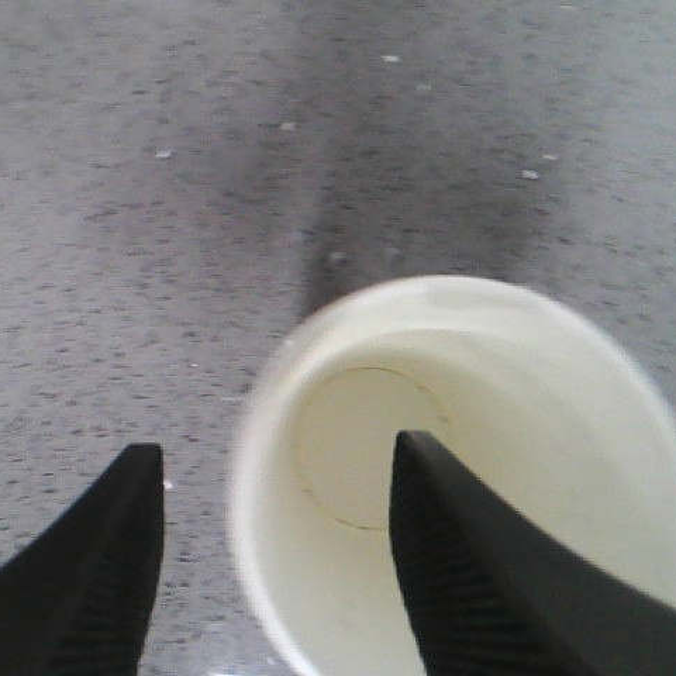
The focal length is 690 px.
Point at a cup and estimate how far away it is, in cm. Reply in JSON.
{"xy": [485, 365], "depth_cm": 18.5}
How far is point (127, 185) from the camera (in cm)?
27.1
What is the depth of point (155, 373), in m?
0.260
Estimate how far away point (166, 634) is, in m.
0.249
